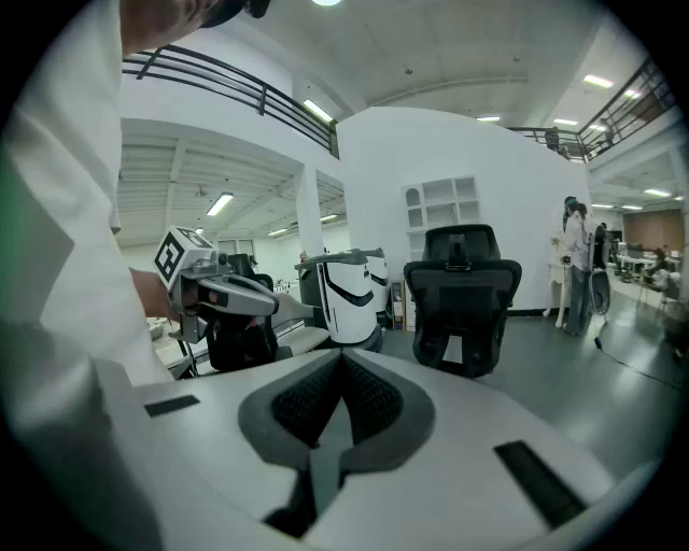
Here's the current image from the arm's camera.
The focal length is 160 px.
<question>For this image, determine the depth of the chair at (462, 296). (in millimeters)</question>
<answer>642 millimeters</answer>
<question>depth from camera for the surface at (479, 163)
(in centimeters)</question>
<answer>153.0 centimeters</answer>
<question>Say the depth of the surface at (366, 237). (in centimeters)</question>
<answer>270.8 centimeters</answer>
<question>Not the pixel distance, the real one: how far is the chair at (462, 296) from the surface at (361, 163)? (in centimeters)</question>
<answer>275.4 centimeters</answer>
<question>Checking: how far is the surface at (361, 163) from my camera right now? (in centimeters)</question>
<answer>251.8 centimeters</answer>
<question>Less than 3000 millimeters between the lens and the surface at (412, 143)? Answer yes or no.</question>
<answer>yes</answer>
